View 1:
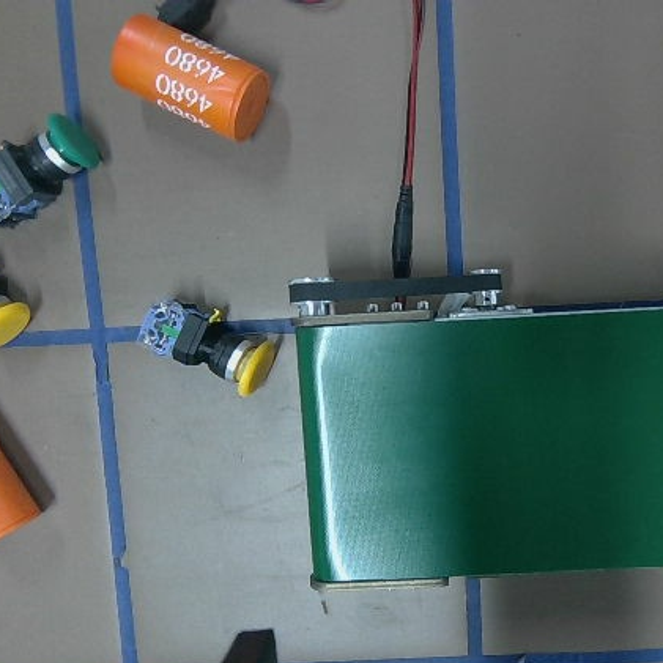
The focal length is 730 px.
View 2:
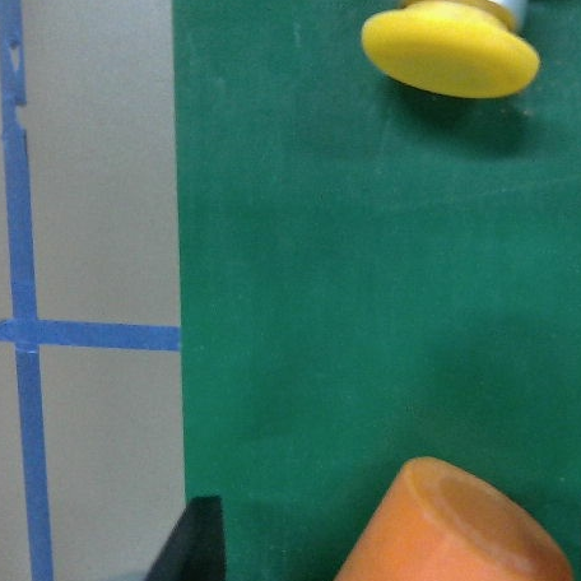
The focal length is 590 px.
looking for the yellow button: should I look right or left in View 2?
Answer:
Right.
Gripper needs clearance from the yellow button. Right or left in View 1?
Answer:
Right.
